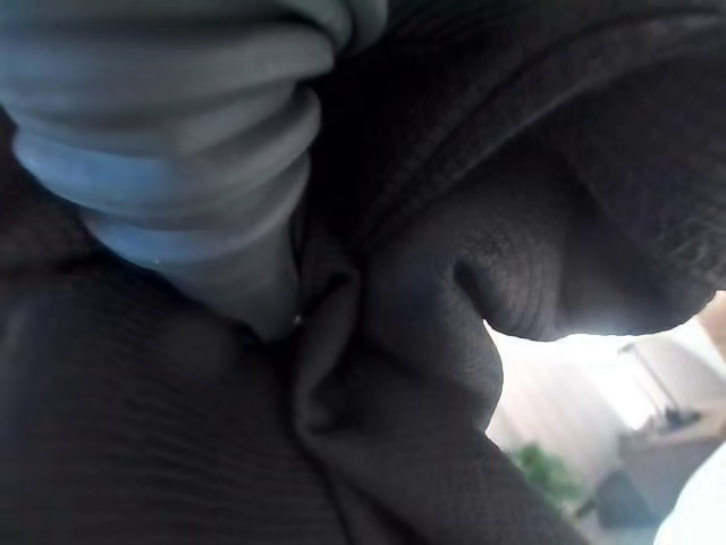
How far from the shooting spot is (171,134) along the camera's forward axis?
0.200 feet

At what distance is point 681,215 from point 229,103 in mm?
87

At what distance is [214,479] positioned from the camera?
0.06 meters

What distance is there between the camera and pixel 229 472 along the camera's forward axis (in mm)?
67

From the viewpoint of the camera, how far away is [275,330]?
75 millimetres

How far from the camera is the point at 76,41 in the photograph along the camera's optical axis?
0.184 feet

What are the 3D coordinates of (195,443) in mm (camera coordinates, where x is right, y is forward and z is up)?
(-26, 62, -26)

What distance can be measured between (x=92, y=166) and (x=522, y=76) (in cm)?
8.7

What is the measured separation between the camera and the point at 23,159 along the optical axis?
0.07m

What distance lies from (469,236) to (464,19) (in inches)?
1.79

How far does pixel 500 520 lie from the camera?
0.211ft

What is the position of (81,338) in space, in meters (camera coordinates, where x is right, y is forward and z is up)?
(-0.052, 0.070, -0.009)

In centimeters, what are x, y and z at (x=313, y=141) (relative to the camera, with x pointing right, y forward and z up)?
(-0.7, 7.2, 3.0)

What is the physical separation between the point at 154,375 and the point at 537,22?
0.10 m

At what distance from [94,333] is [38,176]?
0.111 ft

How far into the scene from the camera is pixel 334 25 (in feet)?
0.22

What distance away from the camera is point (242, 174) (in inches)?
2.37
